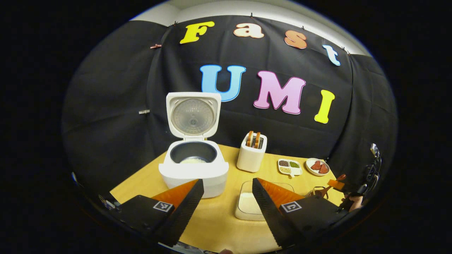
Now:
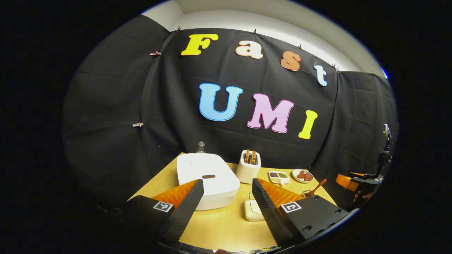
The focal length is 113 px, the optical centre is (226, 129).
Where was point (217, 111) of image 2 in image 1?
[220, 91]
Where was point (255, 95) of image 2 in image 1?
[260, 72]
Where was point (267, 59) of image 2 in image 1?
[269, 37]
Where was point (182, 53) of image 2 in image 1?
[181, 41]
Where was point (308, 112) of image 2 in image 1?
[323, 92]
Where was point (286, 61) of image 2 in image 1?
[291, 39]
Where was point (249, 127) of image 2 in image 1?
[256, 107]
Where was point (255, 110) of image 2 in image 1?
[261, 88]
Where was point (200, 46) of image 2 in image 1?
[198, 33]
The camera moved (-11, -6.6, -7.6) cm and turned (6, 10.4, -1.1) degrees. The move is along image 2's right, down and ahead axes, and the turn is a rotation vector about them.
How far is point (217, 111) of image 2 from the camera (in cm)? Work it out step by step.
Same point in image 1: (220, 91)
Lens distortion: too large to triangulate
Depth ≈ 85.8 cm
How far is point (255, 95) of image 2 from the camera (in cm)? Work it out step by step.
Same point in image 1: (260, 72)
Lens distortion: too large to triangulate
Depth ≈ 81.8 cm
